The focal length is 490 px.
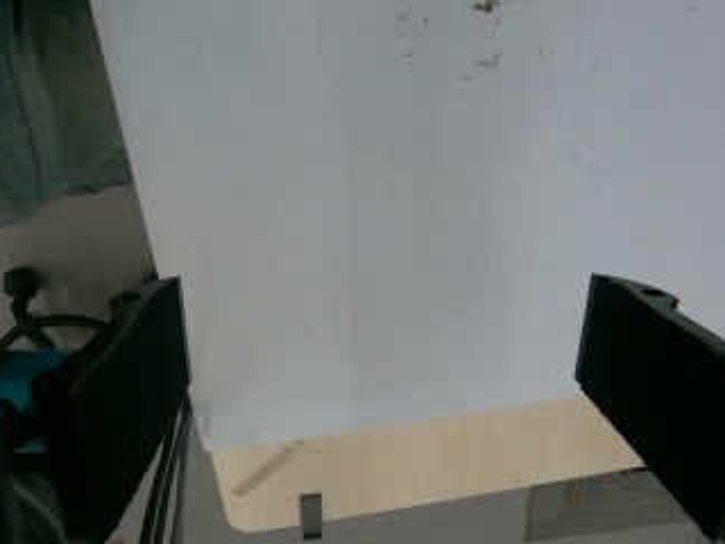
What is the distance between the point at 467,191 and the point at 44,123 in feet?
1.102

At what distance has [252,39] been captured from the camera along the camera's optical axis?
292mm

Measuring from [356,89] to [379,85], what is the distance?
15 mm

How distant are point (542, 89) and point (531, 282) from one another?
0.139 metres

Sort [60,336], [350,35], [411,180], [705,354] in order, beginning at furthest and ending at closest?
[60,336] → [411,180] → [350,35] → [705,354]

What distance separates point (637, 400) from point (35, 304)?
45.92 inches

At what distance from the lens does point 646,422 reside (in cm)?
8.6

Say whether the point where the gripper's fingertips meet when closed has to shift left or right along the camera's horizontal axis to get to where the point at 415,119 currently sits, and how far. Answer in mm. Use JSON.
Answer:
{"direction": "right", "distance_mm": 33}

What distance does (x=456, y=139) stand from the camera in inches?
13.12

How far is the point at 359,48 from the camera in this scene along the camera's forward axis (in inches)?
11.93

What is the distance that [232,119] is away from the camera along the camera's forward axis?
0.305 meters

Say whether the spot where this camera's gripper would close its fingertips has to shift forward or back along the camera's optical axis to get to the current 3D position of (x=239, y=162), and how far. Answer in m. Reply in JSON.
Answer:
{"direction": "forward", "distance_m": 0.203}

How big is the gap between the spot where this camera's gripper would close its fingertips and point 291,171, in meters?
0.228

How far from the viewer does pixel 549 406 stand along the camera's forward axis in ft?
1.521

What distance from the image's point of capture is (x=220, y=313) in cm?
35.4

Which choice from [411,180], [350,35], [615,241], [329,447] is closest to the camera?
[350,35]

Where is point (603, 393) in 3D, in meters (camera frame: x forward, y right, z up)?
(0.098, 0.047, -0.024)

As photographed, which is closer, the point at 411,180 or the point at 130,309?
the point at 130,309

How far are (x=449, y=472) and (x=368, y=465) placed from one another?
8.1 cm

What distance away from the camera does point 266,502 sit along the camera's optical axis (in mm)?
454

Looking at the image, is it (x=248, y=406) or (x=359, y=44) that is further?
(x=248, y=406)

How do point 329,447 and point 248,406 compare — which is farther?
point 329,447

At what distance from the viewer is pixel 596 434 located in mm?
484

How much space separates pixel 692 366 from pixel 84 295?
1.122 m

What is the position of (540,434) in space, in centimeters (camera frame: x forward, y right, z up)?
(47.4, 16.6, -15.2)

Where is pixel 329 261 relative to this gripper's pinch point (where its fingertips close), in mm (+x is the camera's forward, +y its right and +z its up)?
(239, -25, 14)

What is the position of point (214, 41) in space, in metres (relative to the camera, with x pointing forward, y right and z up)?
(0.288, -0.089, 0.138)
